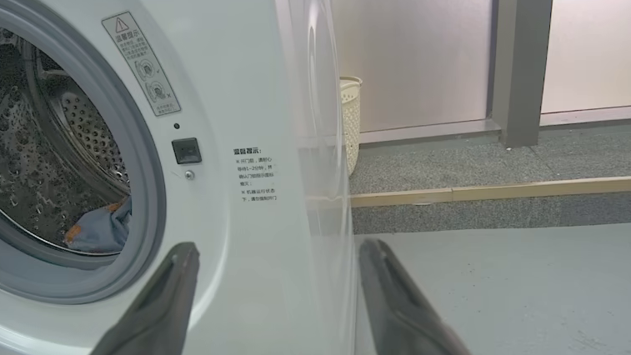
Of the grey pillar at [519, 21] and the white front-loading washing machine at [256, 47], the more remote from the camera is the grey pillar.
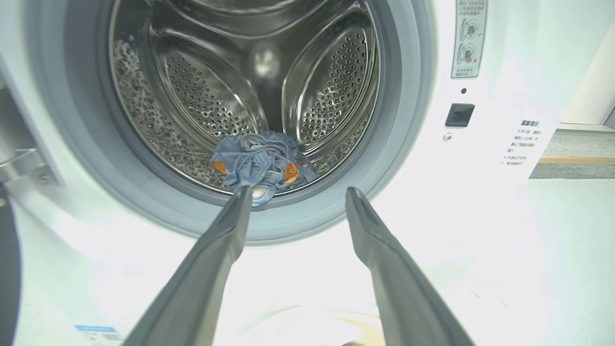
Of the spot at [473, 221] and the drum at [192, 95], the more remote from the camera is the drum at [192, 95].
